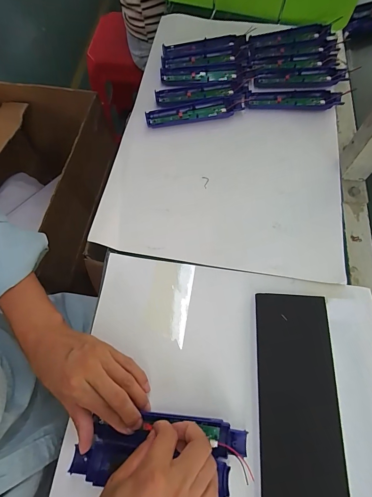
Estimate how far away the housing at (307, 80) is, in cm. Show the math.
Edges: (253, 83), (348, 76)
Actual span ≈ 18.1 cm
Span in the image = √((348 - 253)² + (83 - 76)²) = 95 px
Focal length ≈ 290 px
Depth = focal length · actual span / span in the image = 290 · 18.1 / 95 = 55.3 cm
